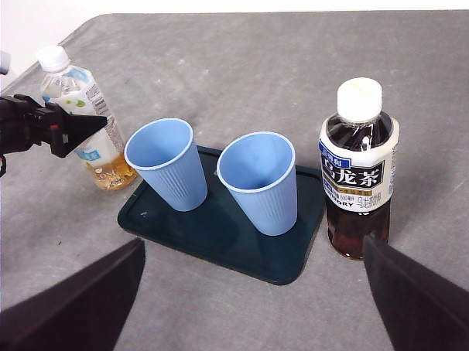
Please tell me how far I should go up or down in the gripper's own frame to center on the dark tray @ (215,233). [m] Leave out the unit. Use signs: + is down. 0.164
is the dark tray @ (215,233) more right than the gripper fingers no
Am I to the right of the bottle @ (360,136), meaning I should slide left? no
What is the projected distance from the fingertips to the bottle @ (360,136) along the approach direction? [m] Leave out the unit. 0.142
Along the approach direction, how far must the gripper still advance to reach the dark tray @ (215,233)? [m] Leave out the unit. 0.268
